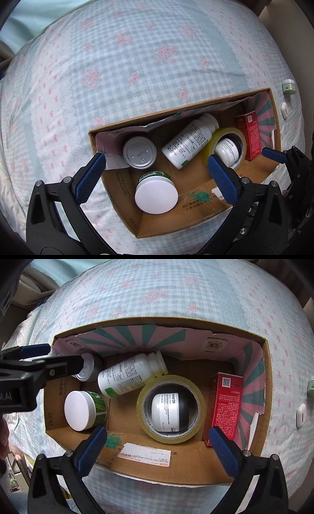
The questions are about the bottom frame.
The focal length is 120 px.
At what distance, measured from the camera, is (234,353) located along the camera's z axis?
137 mm

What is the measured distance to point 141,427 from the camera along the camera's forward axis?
0.660 feet

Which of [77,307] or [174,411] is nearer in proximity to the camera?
[174,411]

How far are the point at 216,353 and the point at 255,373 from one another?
0.208 feet

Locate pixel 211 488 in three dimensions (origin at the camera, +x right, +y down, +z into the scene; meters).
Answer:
(0.112, 0.196, 0.171)

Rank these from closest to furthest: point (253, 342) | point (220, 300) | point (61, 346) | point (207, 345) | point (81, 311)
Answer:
1. point (253, 342)
2. point (207, 345)
3. point (61, 346)
4. point (220, 300)
5. point (81, 311)

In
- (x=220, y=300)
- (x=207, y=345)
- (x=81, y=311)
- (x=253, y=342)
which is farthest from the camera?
(x=81, y=311)

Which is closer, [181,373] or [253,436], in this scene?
[253,436]

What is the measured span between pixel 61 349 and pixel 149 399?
0.597 ft

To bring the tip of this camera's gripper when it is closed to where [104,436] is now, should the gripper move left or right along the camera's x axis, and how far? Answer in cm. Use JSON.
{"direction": "left", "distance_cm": 5.2}

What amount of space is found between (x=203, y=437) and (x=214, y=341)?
0.472ft

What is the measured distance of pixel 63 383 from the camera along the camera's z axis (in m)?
0.17

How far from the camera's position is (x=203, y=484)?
0.09 meters

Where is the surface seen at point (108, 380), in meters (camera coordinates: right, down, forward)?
(-0.071, -0.018, 0.166)

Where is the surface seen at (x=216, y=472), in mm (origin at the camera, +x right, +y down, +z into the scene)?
(69, 92, 104)

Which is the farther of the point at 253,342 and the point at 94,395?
the point at 94,395

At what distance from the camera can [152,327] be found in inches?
4.60

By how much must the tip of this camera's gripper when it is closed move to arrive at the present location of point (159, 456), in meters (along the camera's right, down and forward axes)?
(0.002, 0.044, 0.009)

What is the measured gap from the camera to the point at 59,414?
0.17 m

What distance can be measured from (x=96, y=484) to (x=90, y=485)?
1.25 inches

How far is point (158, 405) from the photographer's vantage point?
0.15 m

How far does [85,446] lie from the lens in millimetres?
75

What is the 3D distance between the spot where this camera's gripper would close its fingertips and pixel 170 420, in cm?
2.5

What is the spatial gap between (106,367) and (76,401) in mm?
84

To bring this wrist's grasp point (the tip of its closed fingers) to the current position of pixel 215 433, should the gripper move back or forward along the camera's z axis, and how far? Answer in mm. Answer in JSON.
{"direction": "back", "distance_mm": 33}

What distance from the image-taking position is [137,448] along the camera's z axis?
0.503 ft

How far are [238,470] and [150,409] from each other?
5.40 inches
